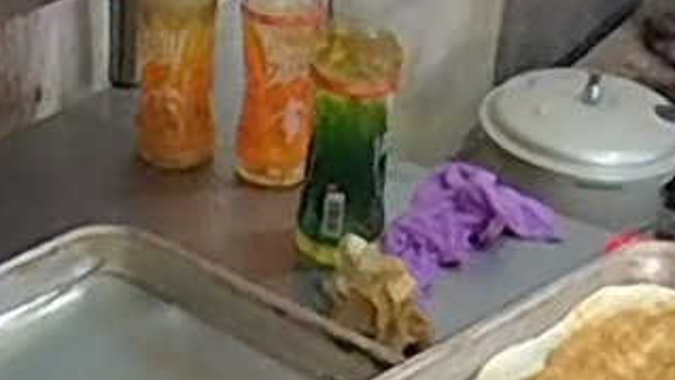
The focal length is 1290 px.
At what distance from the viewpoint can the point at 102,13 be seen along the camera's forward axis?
1.236m

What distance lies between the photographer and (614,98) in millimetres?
1812

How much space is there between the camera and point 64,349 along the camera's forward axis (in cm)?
71.7

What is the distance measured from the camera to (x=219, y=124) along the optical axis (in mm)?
1124

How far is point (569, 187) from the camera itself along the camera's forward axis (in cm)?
174.5

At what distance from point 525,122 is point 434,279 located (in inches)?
29.68

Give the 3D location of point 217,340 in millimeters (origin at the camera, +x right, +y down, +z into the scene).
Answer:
(-70, 88, 750)

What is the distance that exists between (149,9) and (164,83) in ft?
0.216

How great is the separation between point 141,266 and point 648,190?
1073mm

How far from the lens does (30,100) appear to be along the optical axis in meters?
1.243

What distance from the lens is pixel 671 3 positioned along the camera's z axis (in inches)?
108.22

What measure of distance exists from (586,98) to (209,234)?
32.72 inches

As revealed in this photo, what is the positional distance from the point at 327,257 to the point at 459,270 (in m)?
0.112

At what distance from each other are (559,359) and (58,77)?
0.703 meters

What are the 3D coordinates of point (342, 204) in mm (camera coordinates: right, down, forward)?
(4, 12, 996)

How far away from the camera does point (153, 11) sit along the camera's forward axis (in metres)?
1.078

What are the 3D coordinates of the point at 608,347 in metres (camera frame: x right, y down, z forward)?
(0.153, 0.089, 0.727)

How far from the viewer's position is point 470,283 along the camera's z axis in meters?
1.050
